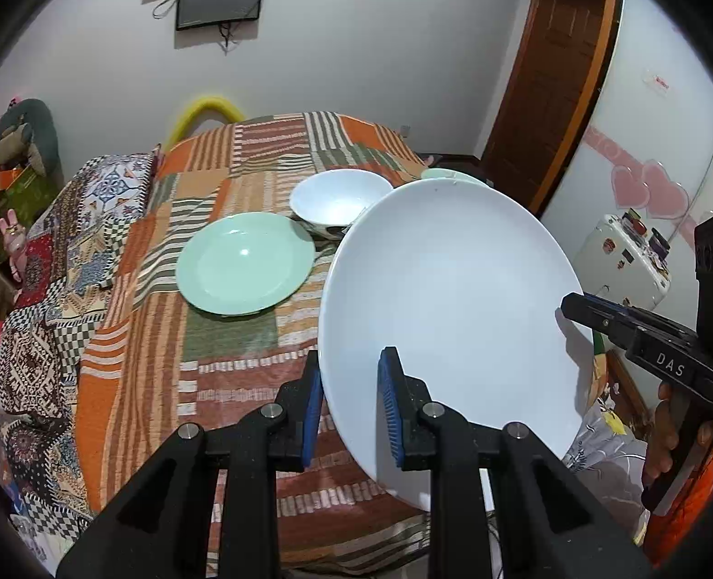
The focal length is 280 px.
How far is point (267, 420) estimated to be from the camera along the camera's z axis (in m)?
0.073

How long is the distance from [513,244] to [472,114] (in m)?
2.323

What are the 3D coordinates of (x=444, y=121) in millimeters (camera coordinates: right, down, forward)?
(677, -1281, 1793)

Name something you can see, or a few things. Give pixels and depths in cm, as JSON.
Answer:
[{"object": "patchwork-covered table", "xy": [140, 355], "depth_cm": 23.5}, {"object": "white plate", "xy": [450, 309], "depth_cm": 15.1}]

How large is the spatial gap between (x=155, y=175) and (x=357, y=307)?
2.465 feet

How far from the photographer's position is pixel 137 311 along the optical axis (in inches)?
11.63

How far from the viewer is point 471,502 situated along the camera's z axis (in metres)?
0.044

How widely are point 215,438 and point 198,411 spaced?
7.46 inches

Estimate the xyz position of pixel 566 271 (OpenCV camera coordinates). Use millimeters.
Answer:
(157, -13, 166)

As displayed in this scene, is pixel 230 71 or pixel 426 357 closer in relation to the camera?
pixel 426 357

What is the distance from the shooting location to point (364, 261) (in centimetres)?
13.0

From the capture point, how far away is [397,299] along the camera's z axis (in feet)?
0.455

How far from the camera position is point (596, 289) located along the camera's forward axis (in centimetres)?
71.4

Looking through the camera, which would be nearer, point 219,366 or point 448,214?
point 448,214

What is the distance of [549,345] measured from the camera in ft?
0.513

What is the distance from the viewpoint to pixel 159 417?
0.196 meters

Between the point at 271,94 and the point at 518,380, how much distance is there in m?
1.593

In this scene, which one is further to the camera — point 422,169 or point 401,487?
point 422,169
